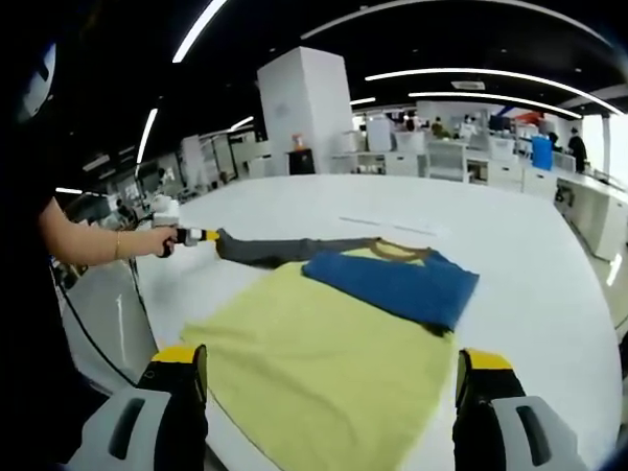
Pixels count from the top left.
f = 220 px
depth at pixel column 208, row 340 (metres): 0.29
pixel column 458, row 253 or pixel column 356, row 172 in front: pixel column 458, row 253
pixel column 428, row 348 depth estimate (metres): 0.22
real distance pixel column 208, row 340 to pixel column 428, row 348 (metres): 0.31
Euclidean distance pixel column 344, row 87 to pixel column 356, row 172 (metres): 1.54
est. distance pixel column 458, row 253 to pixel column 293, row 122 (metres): 3.11
